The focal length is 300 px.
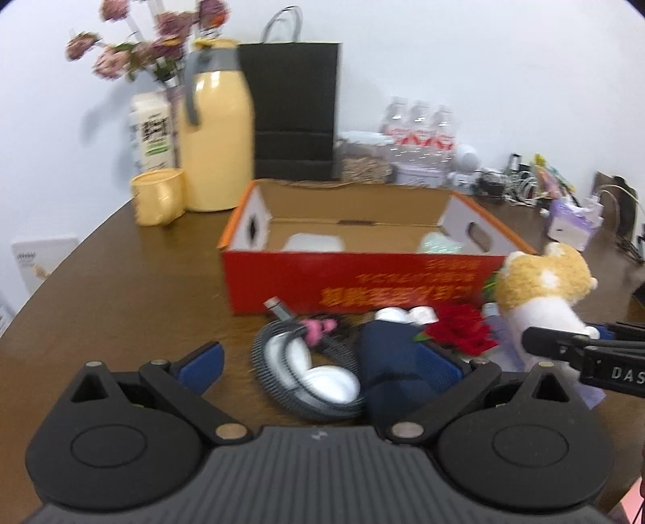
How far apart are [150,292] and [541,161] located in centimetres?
104.6

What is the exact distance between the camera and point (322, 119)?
57.1 centimetres

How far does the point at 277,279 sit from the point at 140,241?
0.29 metres

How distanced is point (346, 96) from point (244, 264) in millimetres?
590

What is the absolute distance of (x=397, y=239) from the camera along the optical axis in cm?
44.4

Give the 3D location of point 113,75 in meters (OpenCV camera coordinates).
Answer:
(-0.387, -0.364, 0.372)

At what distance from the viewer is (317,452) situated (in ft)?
0.17

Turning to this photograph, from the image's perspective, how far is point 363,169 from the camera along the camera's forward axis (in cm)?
61.7

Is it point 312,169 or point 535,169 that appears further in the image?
point 535,169

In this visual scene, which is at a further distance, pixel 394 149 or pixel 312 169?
pixel 394 149

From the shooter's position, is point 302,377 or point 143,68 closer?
point 302,377

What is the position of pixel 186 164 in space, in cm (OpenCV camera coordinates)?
(-23.6, -18.6, 46.9)

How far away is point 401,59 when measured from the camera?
0.60 meters

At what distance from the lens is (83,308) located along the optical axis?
26.7 centimetres

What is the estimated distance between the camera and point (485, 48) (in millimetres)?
567

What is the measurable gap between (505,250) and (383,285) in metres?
0.19

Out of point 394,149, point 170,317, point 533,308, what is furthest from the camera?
point 394,149

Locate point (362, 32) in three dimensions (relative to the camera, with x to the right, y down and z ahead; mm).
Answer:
(102, -574, 558)

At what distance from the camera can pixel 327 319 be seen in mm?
251

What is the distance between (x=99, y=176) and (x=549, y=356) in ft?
3.28

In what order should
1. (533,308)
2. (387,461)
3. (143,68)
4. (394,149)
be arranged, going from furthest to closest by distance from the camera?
1. (394,149)
2. (143,68)
3. (533,308)
4. (387,461)

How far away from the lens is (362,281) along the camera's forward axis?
26.7cm

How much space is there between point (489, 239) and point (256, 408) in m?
0.35
